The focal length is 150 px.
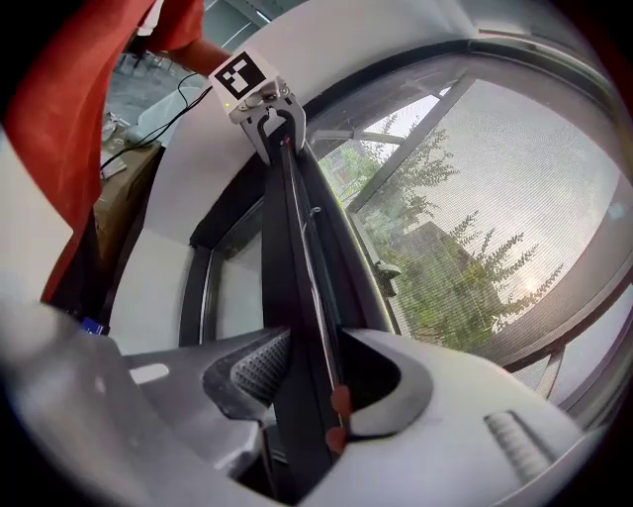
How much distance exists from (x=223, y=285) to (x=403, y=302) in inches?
29.82

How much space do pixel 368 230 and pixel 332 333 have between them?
1.743 ft

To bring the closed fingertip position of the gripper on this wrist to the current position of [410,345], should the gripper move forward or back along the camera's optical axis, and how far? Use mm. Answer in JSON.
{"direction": "back", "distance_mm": 50}

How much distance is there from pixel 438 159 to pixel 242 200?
26.75 inches

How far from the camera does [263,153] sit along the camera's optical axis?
9.24 inches

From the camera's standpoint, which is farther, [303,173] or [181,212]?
[181,212]

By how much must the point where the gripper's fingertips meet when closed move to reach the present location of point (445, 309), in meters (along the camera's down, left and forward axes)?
(0.093, -0.349, 0.201)

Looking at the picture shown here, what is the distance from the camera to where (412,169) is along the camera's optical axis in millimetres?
423

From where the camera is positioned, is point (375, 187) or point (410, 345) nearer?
point (410, 345)

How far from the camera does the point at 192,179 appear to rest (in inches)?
16.60

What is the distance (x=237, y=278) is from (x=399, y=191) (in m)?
0.841

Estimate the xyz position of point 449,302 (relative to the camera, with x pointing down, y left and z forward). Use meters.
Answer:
(0.127, -0.349, 0.303)

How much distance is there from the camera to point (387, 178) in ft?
1.667

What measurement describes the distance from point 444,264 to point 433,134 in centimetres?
43.1

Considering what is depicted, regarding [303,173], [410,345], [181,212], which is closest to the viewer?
[410,345]

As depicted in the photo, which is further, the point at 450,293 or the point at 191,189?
the point at 191,189

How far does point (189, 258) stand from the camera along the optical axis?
628mm

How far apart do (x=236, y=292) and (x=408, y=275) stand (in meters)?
0.754

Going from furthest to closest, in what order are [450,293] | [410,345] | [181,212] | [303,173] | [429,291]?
[181,212] > [429,291] > [450,293] > [303,173] > [410,345]

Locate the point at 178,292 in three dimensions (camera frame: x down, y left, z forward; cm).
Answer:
(17.3, 59.5, 52.0)

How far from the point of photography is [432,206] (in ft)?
1.213

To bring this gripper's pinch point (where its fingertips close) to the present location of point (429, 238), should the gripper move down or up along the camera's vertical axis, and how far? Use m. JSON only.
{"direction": "up", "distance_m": 0.097}

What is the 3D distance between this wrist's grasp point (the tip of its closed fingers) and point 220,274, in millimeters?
736

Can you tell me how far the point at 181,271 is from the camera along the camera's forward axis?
570 millimetres

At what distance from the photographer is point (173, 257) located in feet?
1.837

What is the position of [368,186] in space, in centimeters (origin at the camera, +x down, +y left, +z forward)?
(-26.3, -21.3, 55.0)

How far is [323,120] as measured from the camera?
1.080 feet
